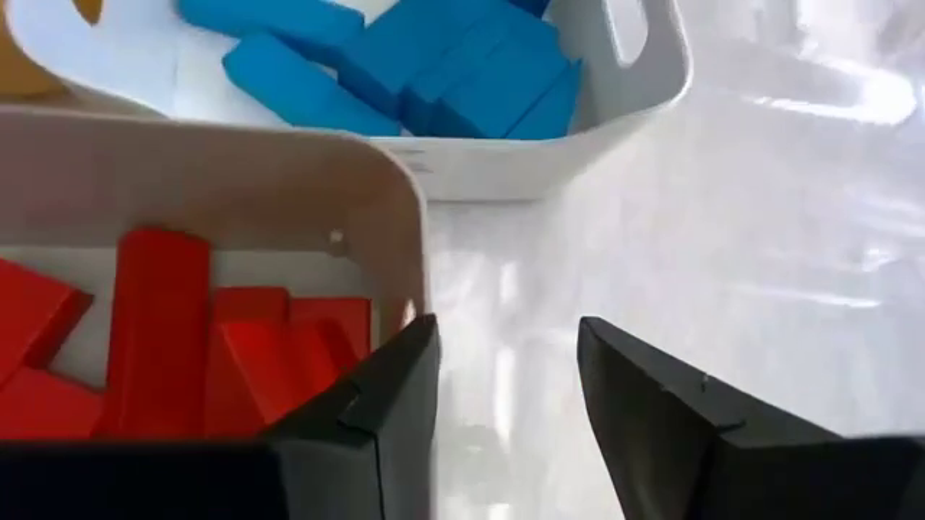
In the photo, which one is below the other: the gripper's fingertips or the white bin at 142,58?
the gripper's fingertips
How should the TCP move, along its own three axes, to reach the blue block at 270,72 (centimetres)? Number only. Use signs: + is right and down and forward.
[-9.3, -6.0, 12.1]
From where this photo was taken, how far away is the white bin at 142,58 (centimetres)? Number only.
18.7
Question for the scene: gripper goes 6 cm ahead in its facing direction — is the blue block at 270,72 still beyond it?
yes
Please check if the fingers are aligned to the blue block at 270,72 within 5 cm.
no
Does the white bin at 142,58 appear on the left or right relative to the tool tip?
left
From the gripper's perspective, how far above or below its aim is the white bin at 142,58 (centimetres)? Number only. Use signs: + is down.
-6.6
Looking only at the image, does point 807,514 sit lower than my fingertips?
yes
